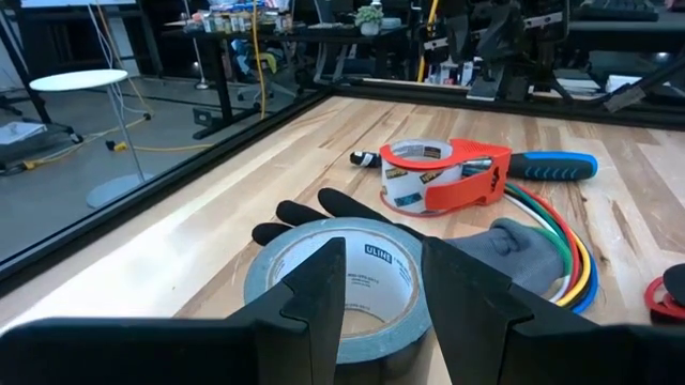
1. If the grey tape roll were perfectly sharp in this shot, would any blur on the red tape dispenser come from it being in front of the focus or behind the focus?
behind the focus
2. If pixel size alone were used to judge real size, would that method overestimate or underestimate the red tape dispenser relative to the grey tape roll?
underestimate
